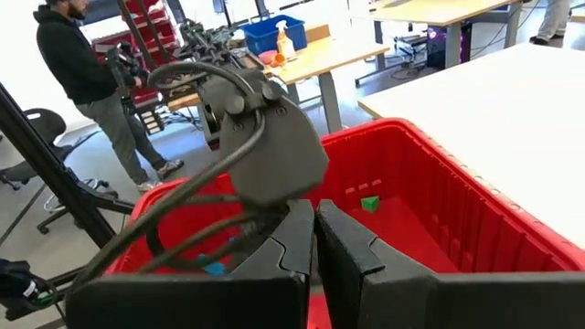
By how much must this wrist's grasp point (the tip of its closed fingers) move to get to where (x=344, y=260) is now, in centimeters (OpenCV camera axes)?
(0.2, 0.4, -4.1)

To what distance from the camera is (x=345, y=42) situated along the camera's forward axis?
229.4 cm

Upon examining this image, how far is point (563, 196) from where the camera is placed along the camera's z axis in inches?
20.81

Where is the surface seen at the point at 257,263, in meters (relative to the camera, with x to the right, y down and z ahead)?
(-0.007, 0.021, 0.062)

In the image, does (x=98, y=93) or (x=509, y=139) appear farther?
(x=98, y=93)

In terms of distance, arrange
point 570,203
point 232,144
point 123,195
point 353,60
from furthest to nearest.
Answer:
point 123,195 → point 353,60 → point 570,203 → point 232,144

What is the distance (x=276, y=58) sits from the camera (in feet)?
6.94

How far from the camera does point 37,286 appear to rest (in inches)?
27.89

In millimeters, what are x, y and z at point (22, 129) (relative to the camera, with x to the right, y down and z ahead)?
(-475, -57, 518)

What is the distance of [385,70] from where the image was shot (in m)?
3.56

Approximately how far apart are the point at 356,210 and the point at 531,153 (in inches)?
16.29

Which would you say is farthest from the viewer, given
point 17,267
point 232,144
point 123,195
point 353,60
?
point 123,195

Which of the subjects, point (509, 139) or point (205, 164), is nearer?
point (509, 139)

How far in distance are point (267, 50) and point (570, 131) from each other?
207.4cm

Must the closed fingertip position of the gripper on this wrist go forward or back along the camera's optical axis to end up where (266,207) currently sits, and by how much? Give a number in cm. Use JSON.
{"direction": "forward", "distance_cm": 6.8}

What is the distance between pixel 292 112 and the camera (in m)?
0.18

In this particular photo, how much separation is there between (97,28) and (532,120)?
13.860ft

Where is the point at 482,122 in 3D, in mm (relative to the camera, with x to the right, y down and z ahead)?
(502, -102, 775)

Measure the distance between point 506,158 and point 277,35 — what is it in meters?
2.02

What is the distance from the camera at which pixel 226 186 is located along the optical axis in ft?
1.62

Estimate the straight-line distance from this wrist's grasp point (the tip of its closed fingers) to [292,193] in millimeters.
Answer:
67

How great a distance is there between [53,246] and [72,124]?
1.97 metres

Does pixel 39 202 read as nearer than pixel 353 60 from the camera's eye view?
No

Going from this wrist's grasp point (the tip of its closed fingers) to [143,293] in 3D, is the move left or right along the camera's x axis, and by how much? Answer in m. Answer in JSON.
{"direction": "left", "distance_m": 0.028}

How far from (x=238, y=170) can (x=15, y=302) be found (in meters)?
0.84

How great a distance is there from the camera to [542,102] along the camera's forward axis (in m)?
0.78

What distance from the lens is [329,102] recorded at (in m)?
2.25
